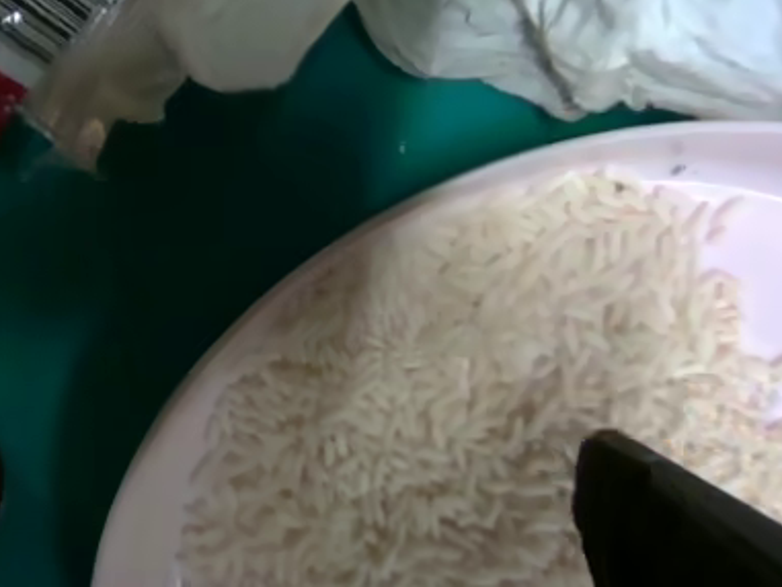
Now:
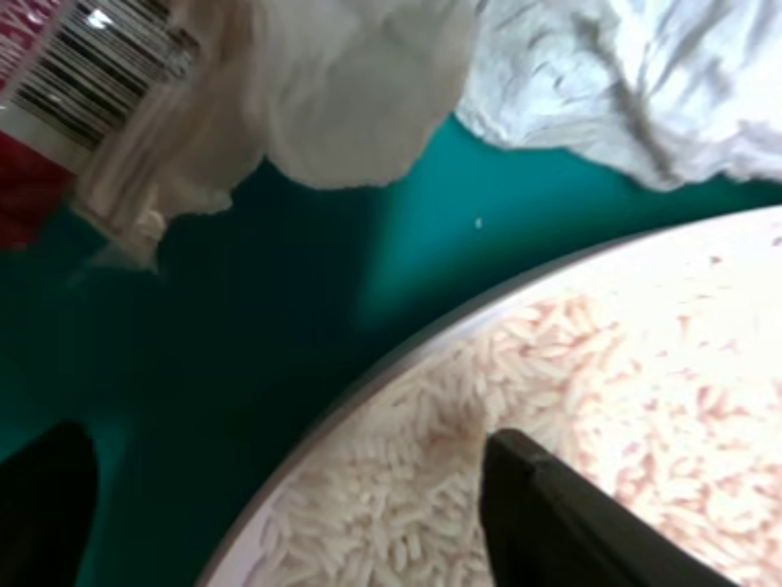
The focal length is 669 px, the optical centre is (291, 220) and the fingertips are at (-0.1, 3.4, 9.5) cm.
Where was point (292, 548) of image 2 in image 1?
[234, 445]
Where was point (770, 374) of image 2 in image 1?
[670, 295]
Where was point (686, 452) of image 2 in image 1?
[592, 366]
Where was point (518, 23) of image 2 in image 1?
out of view
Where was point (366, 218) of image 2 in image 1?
[296, 136]
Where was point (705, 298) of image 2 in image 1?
[610, 222]
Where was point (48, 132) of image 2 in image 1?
[3, 50]
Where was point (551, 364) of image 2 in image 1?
[466, 279]
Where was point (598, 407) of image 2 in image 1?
[511, 321]
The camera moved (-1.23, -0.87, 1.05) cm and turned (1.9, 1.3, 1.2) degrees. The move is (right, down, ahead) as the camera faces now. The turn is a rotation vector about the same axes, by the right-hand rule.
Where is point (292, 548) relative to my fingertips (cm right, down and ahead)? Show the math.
Same point in image 1: (234, 445)
Lens distortion: small
With the camera's turn undone = (234, 445) rotated by (-1.9, -1.3, -1.2) degrees = (223, 472)
Disparity in y = 472 − 548 = -76 px
Pixels from centre = 472 − 220 = 252 px
Depth = (focal length × move down − pixels from centre × move ahead) ÷ disparity = (669 × (-0.87) − 252 × 1.05) ÷ (-76) = (-582.03 − 264.6) ÷ (-76) = -846.63 ÷ (-76) = 11.1 cm
Right of the camera = (x − centre x) × depth ÷ focal length = (292 − 291) × 11.1 ÷ 669 = 0.0 cm
Down from the camera = (y − centre y) × depth ÷ focal length = (548 − 220) × 11.1 ÷ 669 = 5.4 cm
From the fingertips = (right, down, depth) − fingertips = (0.0, 5.4, 11.1) − (-0.1, 3.4, 9.5) = (0.1, 2.0, 1.6) cm
Between the fingers? no
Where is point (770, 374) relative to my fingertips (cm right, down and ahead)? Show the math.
Same point in image 1: (670, 295)
Lens distortion: small
With the camera's turn undone = (670, 295) rotated by (-1.9, -1.3, -1.2) degrees = (653, 309)
Disparity in x = 653 − 770 = -117 px
Pixels from centre = 653 − 291 = 362 px
Depth = (focal length × move right − pixels from centre × move ahead) ÷ disparity = (669 × (-1.23) − 362 × 1.05) ÷ (-117) = (-822.87 − 380.1) ÷ (-117) = -1202.97 ÷ (-117) = 10.3 cm
Right of the camera = (x − centre x) × depth ÷ focal length = (770 − 291) × 10.3 ÷ 669 = 7.4 cm
Down from the camera = (y − centre y) × depth ÷ focal length = (374 − 220) × 10.3 ÷ 669 = 2.4 cm
From the fingertips = (right, down, depth) − fingertips = (7.4, 2.4, 10.3) − (-0.1, 3.4, 9.5) = (7.5, -1.0, 0.8) cm
Between the fingers? no
